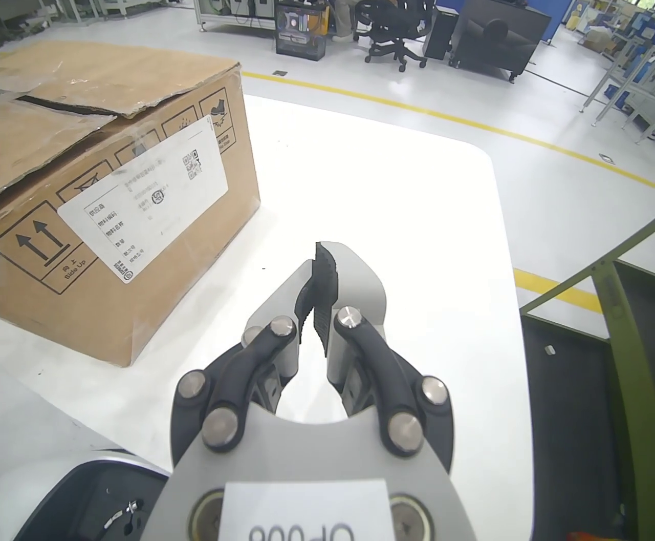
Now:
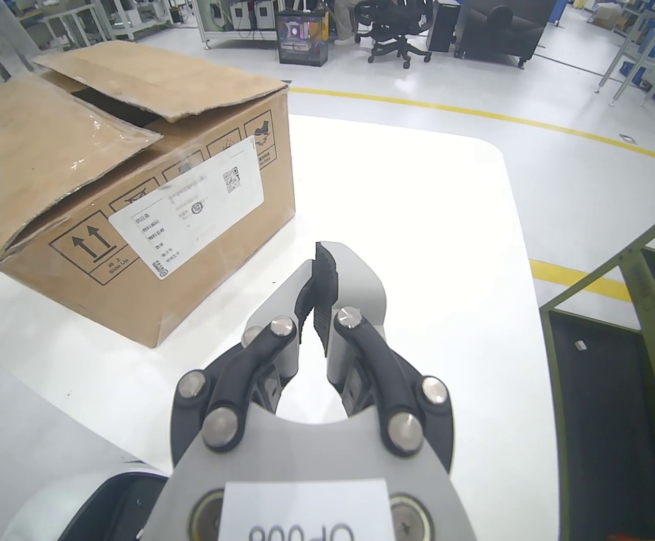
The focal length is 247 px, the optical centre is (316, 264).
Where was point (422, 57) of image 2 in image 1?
[418, 62]
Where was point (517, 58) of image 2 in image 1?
[508, 72]
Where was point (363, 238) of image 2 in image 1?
[355, 232]
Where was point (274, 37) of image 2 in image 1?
[272, 26]
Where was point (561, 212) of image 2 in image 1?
[539, 224]
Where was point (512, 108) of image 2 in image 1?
[500, 121]
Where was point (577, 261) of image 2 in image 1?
[551, 271]
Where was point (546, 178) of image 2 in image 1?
[528, 190]
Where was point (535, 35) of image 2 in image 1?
[527, 51]
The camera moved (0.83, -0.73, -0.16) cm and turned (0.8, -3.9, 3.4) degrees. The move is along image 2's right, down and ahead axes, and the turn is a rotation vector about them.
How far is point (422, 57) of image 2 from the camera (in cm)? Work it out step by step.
In image 1: (418, 62)
Lens distortion: too large to triangulate
Depth ≈ 251.6 cm
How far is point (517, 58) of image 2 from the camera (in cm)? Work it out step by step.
In image 1: (508, 72)
Lens distortion: too large to triangulate
Depth ≈ 254.8 cm
